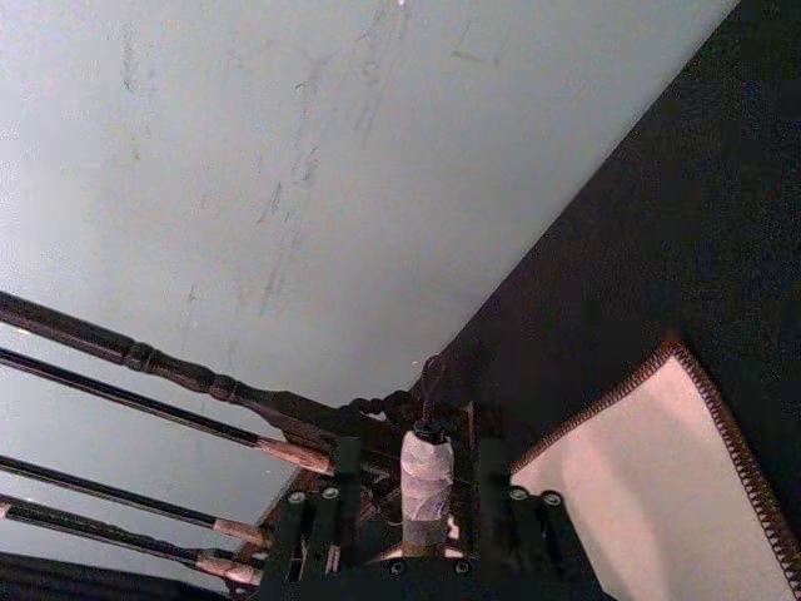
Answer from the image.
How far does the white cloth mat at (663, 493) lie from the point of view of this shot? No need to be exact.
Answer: About 18 centimeters
